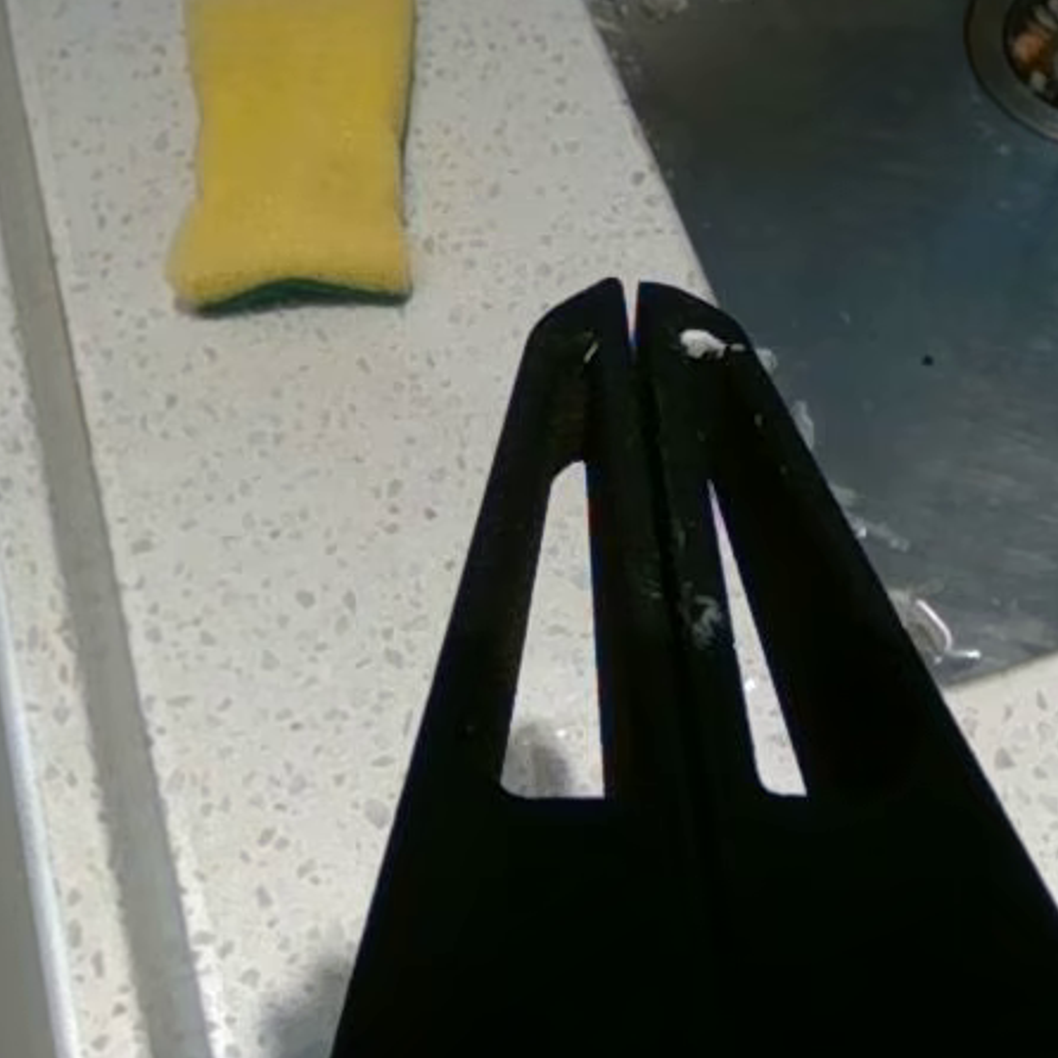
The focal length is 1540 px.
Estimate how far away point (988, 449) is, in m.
0.581
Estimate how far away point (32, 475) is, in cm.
32.1
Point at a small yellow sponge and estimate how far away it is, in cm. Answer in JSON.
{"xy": [302, 29], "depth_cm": 39.1}
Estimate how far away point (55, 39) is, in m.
0.425
